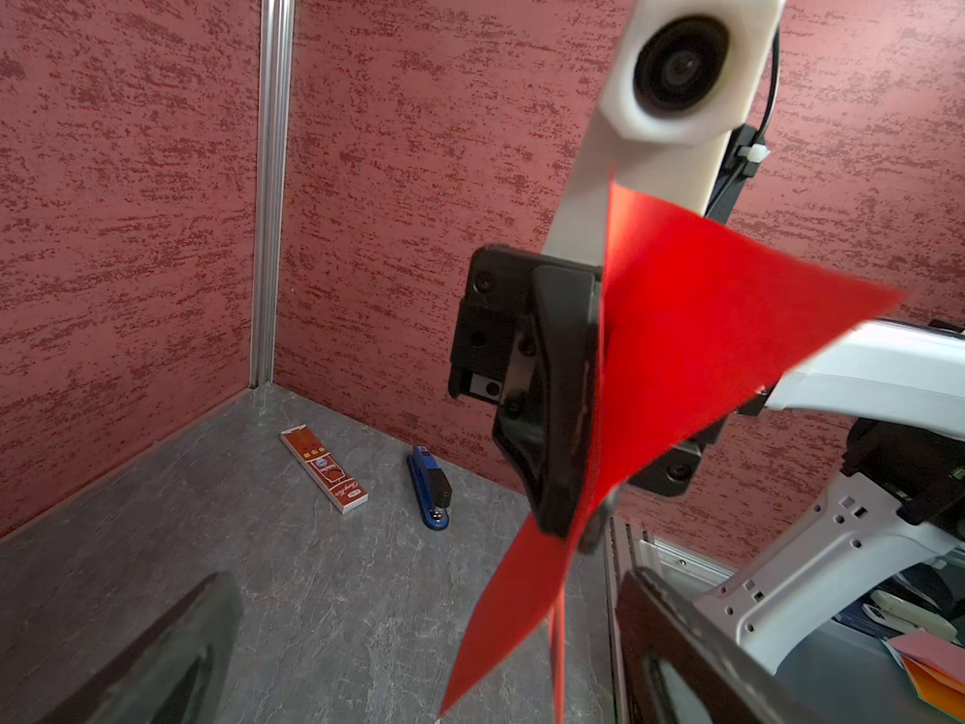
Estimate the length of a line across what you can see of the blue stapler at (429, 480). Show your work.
Real span ≈ 14.1 cm
Endpoints: (421, 446), (442, 529)
Apparent span = √((442 - 421)² + (529 - 446)²) = 86 px
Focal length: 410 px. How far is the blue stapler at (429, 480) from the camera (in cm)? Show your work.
Distance from the camera = focal length × real span / apparent span = 410 × 14.1 / 86 = 67.2 cm
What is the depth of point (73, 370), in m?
0.516
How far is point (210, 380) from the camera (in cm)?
75.6
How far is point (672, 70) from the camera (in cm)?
10.4
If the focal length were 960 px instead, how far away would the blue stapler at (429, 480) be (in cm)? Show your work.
Distance from the camera = focal length × real span / apparent span = 960 × 14.1 / 86 = 157.4 cm
